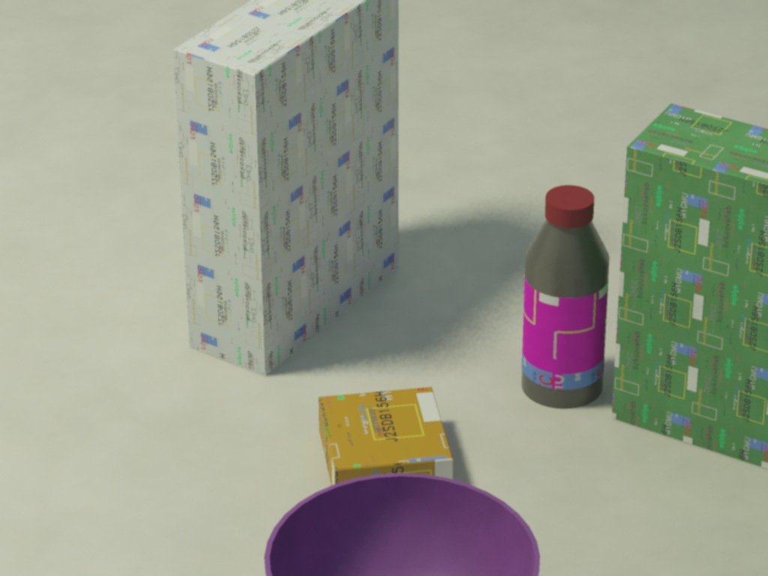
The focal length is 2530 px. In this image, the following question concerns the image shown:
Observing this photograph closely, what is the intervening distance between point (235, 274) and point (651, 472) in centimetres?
29.1

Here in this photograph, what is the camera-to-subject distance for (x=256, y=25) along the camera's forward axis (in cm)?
156.8

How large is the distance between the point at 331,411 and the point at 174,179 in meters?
0.35

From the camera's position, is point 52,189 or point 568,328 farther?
point 52,189

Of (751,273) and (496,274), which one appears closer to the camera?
(751,273)

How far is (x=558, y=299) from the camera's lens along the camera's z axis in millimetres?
1557

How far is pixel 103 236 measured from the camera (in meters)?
1.78

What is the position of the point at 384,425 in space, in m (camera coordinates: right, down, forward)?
(0.000, 0.084, 1.540)

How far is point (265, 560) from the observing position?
1372 millimetres

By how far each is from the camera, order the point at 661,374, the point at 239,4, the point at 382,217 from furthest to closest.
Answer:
1. the point at 239,4
2. the point at 382,217
3. the point at 661,374

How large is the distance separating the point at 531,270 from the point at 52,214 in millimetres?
409

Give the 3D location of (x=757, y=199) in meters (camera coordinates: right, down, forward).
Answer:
(0.215, -0.051, 1.455)

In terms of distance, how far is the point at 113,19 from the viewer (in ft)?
6.76

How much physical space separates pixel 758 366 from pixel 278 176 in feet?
1.04

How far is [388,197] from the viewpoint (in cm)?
169.9

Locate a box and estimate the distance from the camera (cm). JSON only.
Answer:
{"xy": [286, 171], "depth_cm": 157.8}

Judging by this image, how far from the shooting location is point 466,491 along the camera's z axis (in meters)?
1.43

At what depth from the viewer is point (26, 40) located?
2030mm
